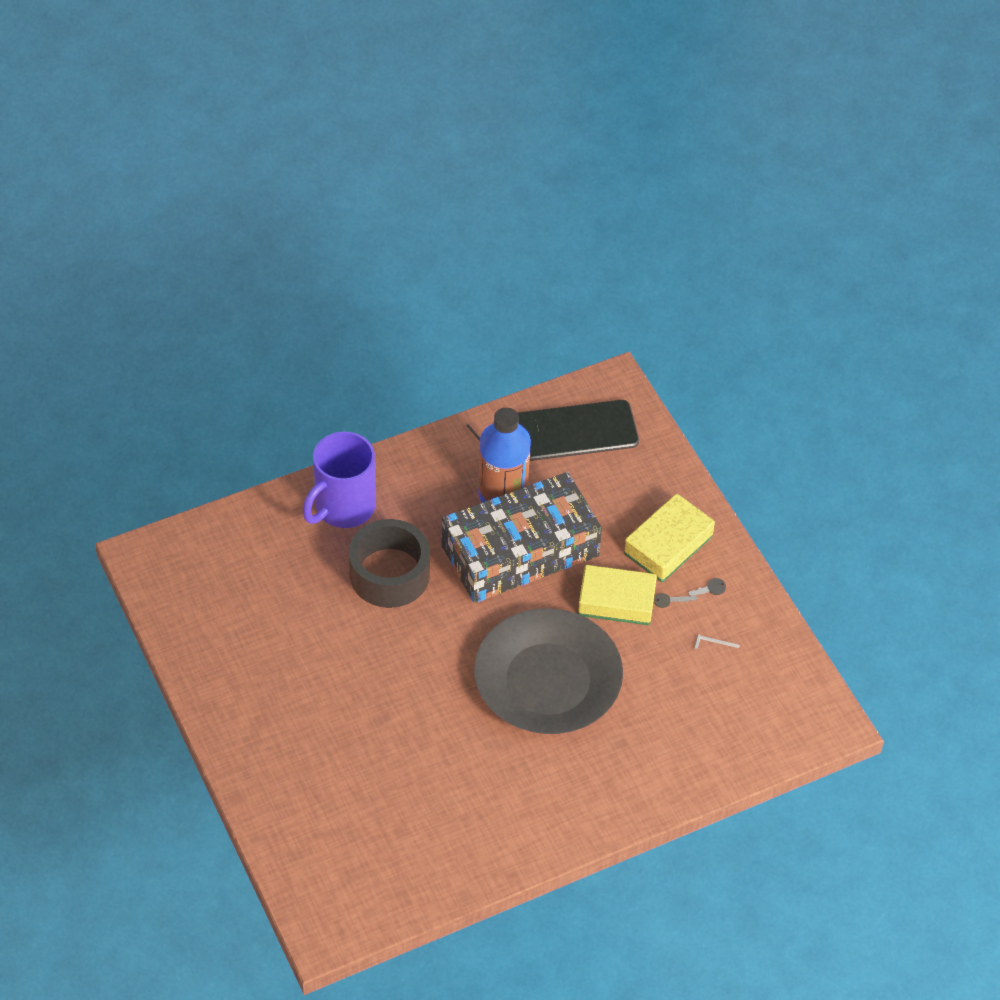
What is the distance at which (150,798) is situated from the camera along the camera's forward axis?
12.465ft

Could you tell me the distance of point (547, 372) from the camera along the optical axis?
14.094 feet

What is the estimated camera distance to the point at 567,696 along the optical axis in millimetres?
3052

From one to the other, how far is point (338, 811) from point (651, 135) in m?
2.002

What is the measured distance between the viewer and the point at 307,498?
3.122m

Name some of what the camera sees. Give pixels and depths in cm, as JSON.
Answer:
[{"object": "box", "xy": [521, 537], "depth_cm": 311.5}, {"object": "key", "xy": [666, 599], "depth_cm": 313.9}]

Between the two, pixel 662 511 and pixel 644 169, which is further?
pixel 644 169

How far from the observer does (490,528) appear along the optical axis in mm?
3122

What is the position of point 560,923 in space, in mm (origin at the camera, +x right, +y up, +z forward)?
(86, -605, 3696)

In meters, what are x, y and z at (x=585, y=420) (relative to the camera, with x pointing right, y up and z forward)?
(0.109, 0.101, 3.292)

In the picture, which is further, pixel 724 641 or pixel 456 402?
pixel 456 402

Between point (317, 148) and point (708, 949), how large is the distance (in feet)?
5.491

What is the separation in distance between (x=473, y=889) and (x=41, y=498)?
146.8 cm

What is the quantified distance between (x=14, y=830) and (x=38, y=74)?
1.554 m

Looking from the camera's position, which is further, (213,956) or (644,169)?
(644,169)

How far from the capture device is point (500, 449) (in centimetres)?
312.2

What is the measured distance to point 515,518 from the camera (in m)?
3.132

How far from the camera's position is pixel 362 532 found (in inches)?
123.25
